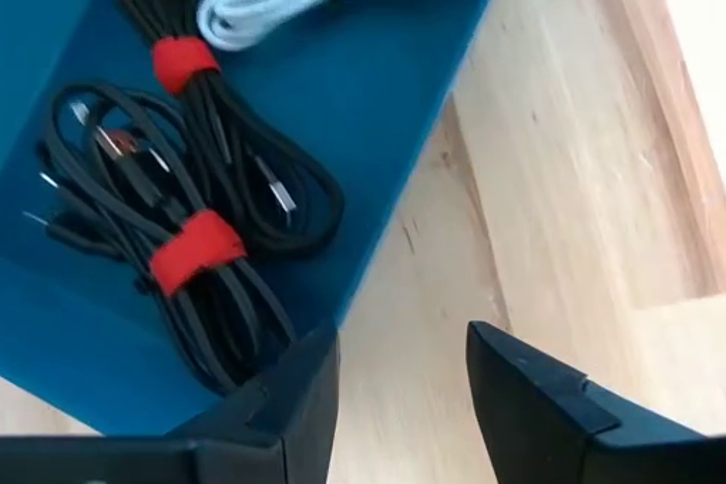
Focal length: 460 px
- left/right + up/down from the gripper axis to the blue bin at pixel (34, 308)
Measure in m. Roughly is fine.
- Move the gripper 0.13 meters to the left and 0.02 meters down.
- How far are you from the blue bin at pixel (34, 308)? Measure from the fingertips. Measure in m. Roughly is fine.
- It's 0.15 meters.
